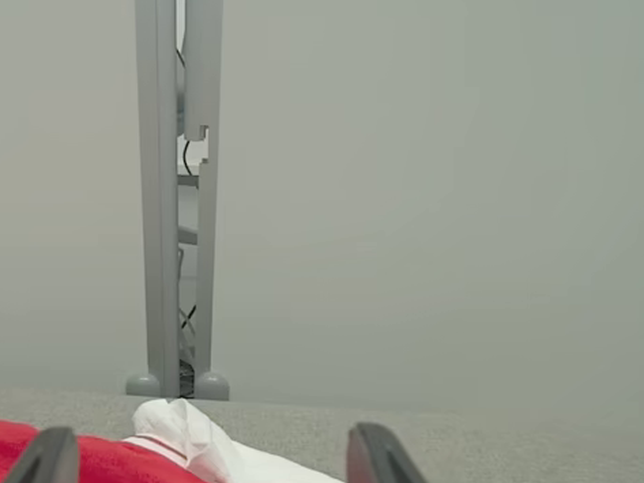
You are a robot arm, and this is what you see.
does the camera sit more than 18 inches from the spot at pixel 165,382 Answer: yes
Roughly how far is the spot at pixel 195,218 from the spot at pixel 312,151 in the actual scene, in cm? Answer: 12.7 centimeters
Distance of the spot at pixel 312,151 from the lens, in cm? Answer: 66.5 centimeters
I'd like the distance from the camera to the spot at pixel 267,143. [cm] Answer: 66.1 centimeters
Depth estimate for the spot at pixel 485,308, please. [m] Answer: 0.721 meters
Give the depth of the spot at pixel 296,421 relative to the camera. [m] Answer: 0.411 meters
